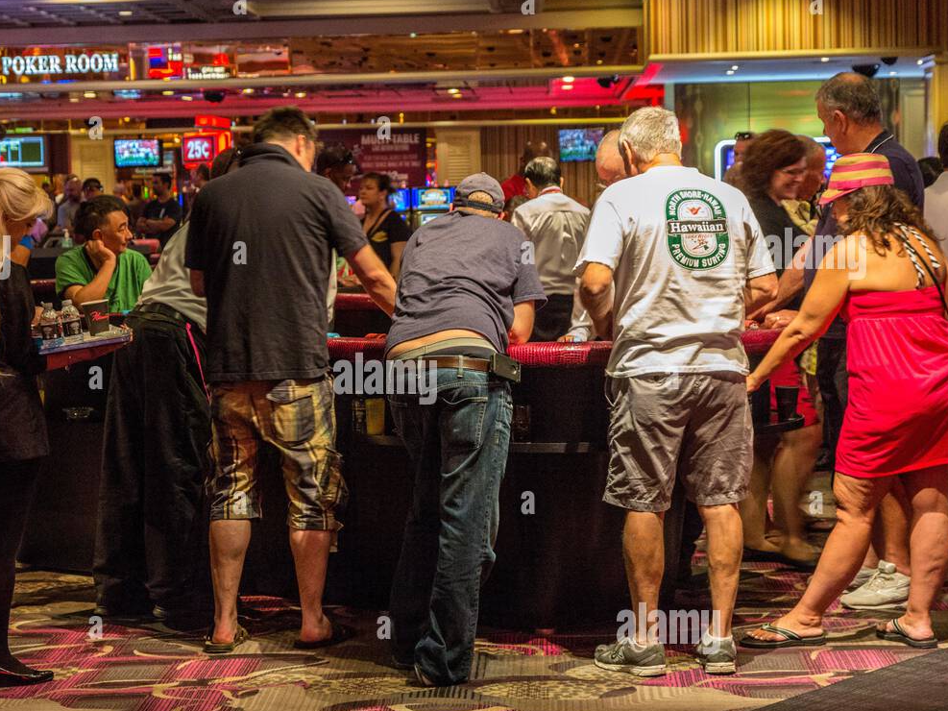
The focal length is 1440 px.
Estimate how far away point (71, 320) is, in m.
4.453
